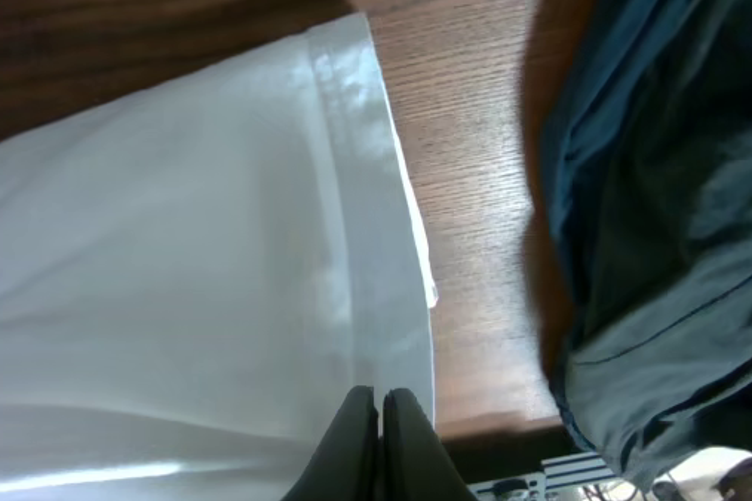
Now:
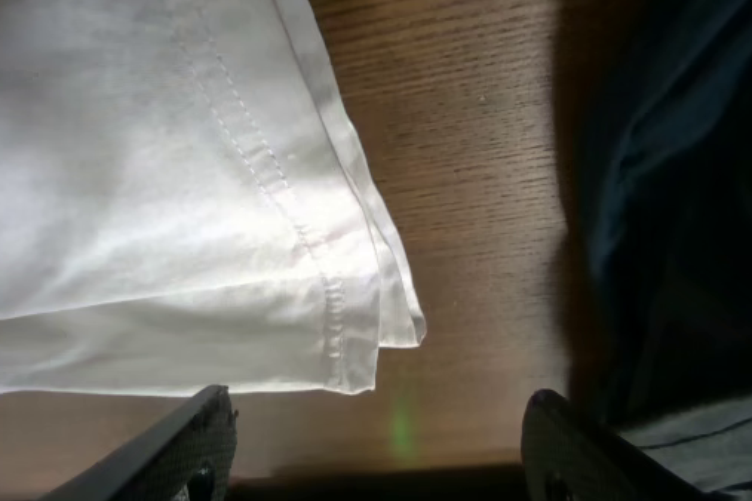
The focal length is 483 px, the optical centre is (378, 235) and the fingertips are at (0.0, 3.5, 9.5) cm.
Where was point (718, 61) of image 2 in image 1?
[613, 91]
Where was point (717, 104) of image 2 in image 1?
[617, 117]
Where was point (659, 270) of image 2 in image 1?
[595, 230]
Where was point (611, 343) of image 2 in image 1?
[569, 294]
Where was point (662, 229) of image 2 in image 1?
[594, 201]
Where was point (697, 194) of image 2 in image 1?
[613, 176]
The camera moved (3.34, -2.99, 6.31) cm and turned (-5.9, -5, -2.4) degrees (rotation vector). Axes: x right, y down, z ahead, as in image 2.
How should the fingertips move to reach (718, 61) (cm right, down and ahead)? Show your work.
Same point in image 1: (613, 91)
Lens distortion: small
Corrected for the turn = (613, 91) rotated by (5.9, 5, 2.4) degrees = (685, 38)
Shift in x = 685 - 718 = -33 px
Pixels from centre = 685 - 378 = 307 px
Depth = (focal length * move right - pixels from centre * move ahead) / shift = (483 * 3.34 - 307 * 6.31) / (-33) = (1613.22 - 1937.17) / (-33) = -323.95 / (-33) = 9.8 cm
Right of the camera = (x - centre x) * depth / focal length = (718 - 378) * 9.8 / 483 = 6.9 cm
Down from the camera = (y - centre y) * depth / focal length = (61 - 235) * 9.8 / 483 = -3.5 cm
From the fingertips = (right, down, depth) - fingertips = (6.9, -3.5, 9.8) - (0.0, 3.5, 9.5) = (6.9, -7.0, 0.3) cm
Between the fingers? no
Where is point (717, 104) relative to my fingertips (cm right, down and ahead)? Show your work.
Same point in image 1: (617, 117)
Lens distortion: small
Corrected for the turn = (617, 117) rotated by (5.9, 5, 2.4) degrees = (687, 67)
Shift in y = 67 - 104 = -37 px
Pixels from centre = 67 - 235 = -168 px
Depth = (focal length * move down - pixels from centre * move ahead) / shift = (483 * (-2.99) - (-168) * 6.31) / (-37) = (-1444.17 - (-1060.08)) / (-37) = -384.09 / (-37) = 10.4 cm
Right of the camera = (x - centre x) * depth / focal length = (717 - 378) * 10.4 / 483 = 7.3 cm
Down from the camera = (y - centre y) * depth / focal length = (104 - 235) * 10.4 / 483 = -2.8 cm
From the fingertips = (right, down, depth) - fingertips = (7.3, -2.8, 10.4) - (0.0, 3.5, 9.5) = (7.3, -6.3, 0.9) cm
Between the fingers? no
